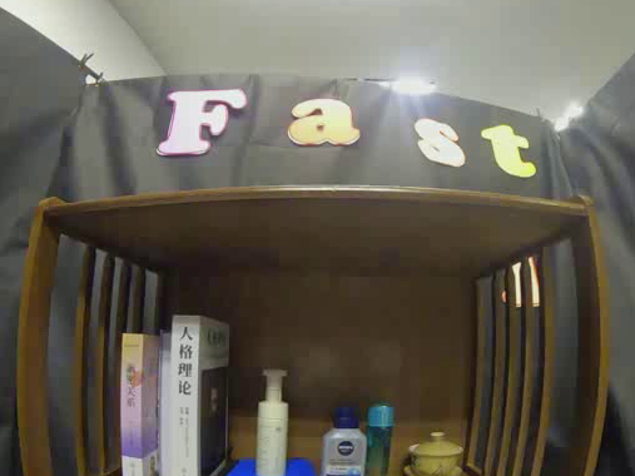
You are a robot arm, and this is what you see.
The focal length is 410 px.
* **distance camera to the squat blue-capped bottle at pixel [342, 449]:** 0.48 m
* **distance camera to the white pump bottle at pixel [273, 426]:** 0.49 m
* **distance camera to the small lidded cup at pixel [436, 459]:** 0.47 m
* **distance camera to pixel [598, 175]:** 1.27 m
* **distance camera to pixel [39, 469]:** 0.28 m
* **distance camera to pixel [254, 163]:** 1.53 m
